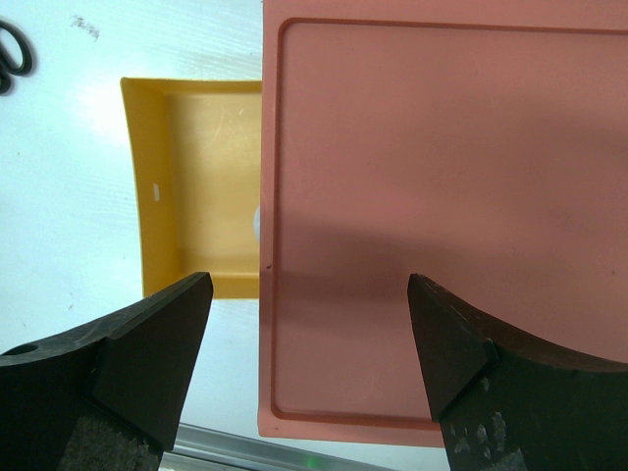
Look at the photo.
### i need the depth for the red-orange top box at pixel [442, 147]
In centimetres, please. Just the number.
14.8

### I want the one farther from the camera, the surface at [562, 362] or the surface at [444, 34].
surface at [444, 34]

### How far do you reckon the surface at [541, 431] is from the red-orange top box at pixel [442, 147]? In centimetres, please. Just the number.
10.9

